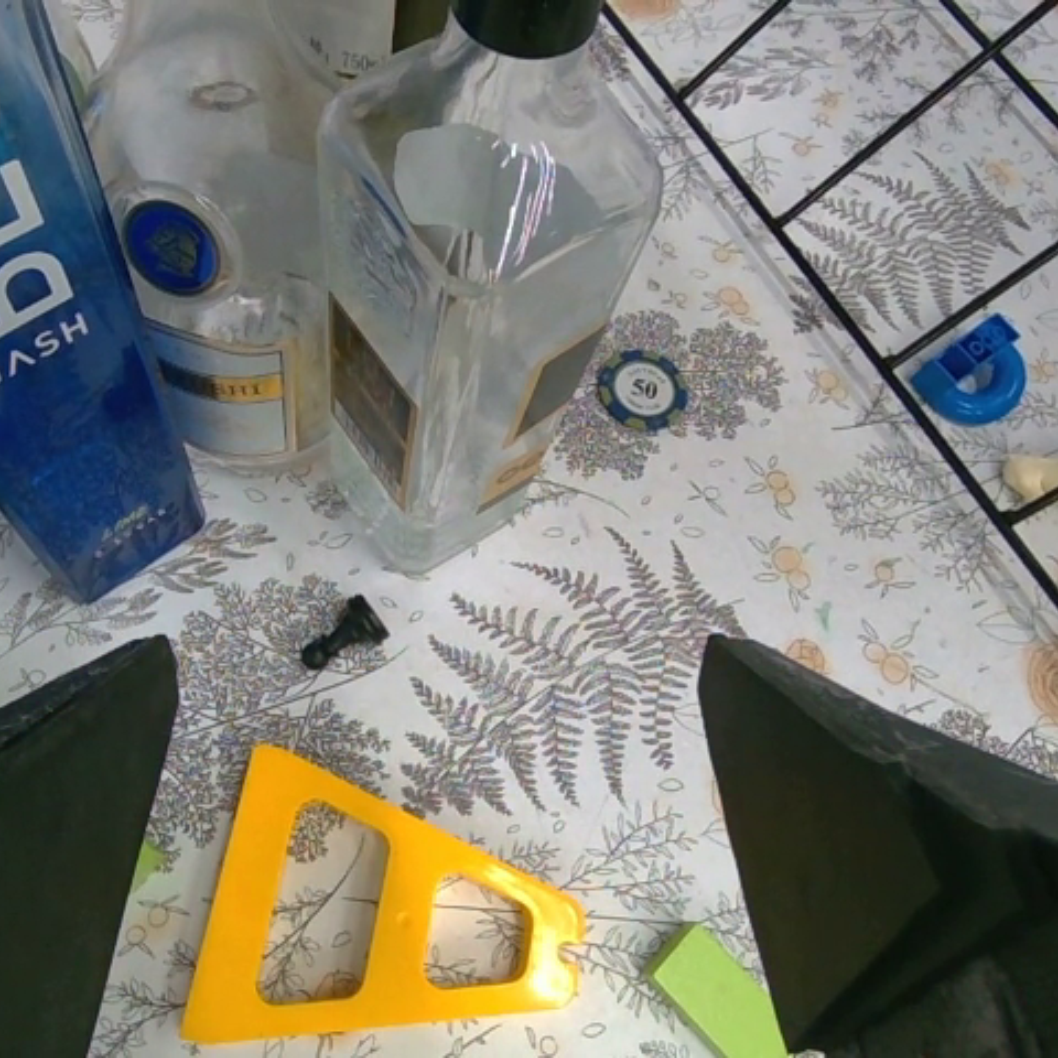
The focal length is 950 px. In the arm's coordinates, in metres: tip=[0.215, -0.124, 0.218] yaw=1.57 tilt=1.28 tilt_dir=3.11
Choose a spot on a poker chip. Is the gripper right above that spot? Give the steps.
Poker chip: at (642, 391)
Where the gripper would land: (381, 812)
Gap right in the picture ≈ 0.110 m
Gap up in the picture ≈ 0.183 m
Picture right, in the arm's axes = (cos(yaw), sin(yaw)) = (cos(1.57), sin(1.57)) = (0.001, 1.000)
Picture up, in the arm's axes = (-sin(yaw), cos(yaw)) = (-1.000, 0.001)
Move = gap right * picture right + gap up * picture up = 0.110 * (0.001, 1.000) + 0.183 * (-1.000, 0.001) = (-0.183, 0.110) m
Goal = tip + move = (0.215, -0.124) + (-0.183, 0.110) = (0.032, -0.014) m
Length of the move = sqrt((-0.183)^2 + 0.110^2) = 0.214 m
Lined up (within 0.02 m)? 0.214 >= 0.02, so no
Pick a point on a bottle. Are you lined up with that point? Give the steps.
Bottle: at (488, 164)
Where the gripper would land: (381, 812)
Gap right in the picture ≈ 0.011 m
Gap up in the picture ≈ 0.107 m
Picture right, in the arm's axes = (cos(yaw), sin(yaw)) = (cos(1.57), sin(1.57)) = (0.001, 1.000)
Picture up, in the arm's axes = (-sin(yaw), cos(yaw)) = (-1.000, 0.001)
Move = gap right * picture right + gap up * picture up = 0.011 * (0.001, 1.000) + 0.107 * (-1.000, 0.001) = (-0.107, 0.011) m
Goal = tip + move = (0.215, -0.124) + (-0.107, 0.011) = (0.108, -0.113) m
Length of the move = sqrt((-0.107)^2 + 0.011^2) = 0.108 m
Lined up (within 0.02 m)? 0.108 >= 0.02, so no
